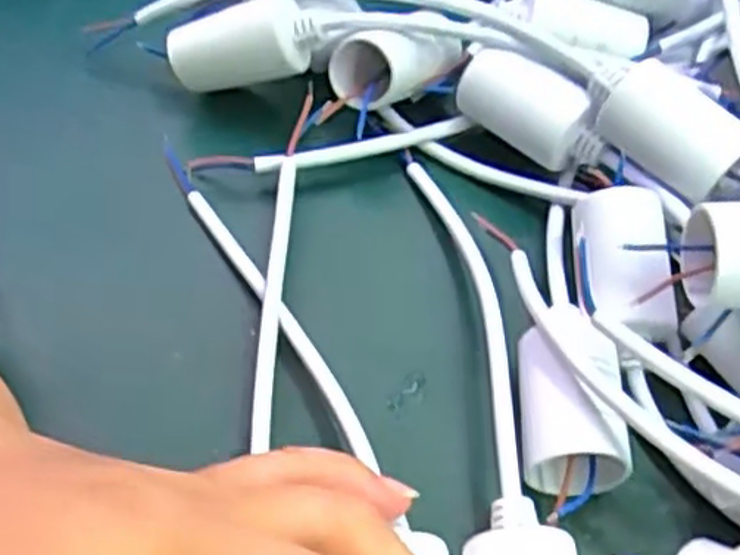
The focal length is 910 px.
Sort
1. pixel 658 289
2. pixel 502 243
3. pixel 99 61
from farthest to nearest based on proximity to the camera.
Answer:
1. pixel 99 61
2. pixel 502 243
3. pixel 658 289

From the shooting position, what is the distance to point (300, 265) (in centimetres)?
33.5

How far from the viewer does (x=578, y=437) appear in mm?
233

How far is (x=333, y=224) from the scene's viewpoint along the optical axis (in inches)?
12.94

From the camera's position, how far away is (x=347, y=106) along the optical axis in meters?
0.323

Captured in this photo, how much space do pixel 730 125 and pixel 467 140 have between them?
94 millimetres

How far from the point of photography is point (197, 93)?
342mm

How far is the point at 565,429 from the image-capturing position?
0.237 meters

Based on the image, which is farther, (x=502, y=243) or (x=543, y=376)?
(x=502, y=243)

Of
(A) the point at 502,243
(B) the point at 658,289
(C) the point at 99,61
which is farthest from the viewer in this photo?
(C) the point at 99,61

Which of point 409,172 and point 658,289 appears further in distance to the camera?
point 409,172

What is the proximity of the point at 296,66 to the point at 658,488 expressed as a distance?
0.187 metres

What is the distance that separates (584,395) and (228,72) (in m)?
0.175

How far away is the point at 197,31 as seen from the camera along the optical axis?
0.322 metres

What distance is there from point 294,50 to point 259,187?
49 millimetres

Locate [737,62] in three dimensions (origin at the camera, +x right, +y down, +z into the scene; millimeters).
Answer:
(116, -68, 292)

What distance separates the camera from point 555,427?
0.782ft

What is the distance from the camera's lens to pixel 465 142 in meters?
0.335

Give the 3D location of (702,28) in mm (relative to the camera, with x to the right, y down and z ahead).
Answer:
(116, -86, 322)

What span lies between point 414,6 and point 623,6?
3.01 inches

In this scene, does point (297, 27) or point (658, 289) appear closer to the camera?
point (658, 289)

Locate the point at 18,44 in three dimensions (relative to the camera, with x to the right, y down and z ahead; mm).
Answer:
(-136, -89, 358)

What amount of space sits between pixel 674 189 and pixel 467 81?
0.081m
